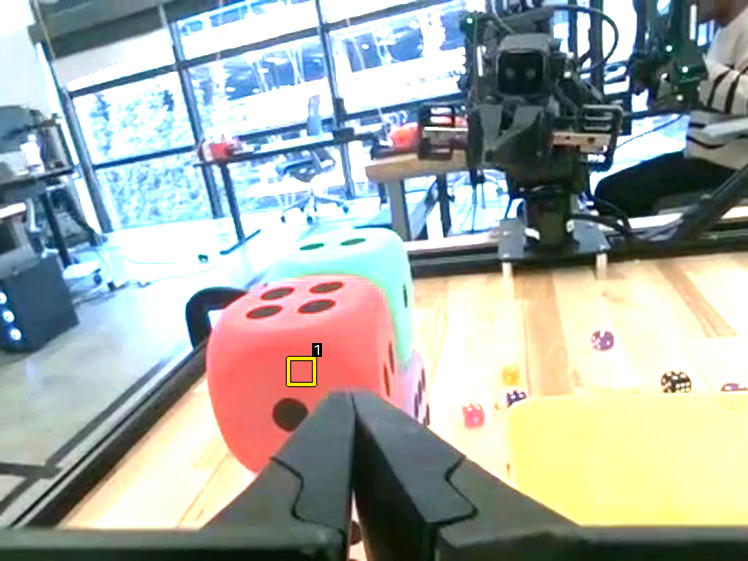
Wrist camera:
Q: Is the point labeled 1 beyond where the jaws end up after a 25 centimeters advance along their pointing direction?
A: nope
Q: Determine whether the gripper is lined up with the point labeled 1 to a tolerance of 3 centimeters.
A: nope
